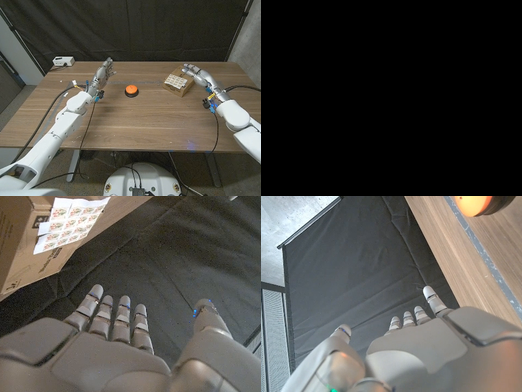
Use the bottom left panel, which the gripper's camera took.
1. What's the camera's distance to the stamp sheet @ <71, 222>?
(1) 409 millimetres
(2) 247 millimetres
2
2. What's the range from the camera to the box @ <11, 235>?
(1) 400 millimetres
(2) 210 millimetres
2
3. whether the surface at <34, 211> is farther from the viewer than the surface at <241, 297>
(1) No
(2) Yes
1
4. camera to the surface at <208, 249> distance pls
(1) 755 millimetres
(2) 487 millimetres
1
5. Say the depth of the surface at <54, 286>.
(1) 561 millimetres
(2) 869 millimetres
1
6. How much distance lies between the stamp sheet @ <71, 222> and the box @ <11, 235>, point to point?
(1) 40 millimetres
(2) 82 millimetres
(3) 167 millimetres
2
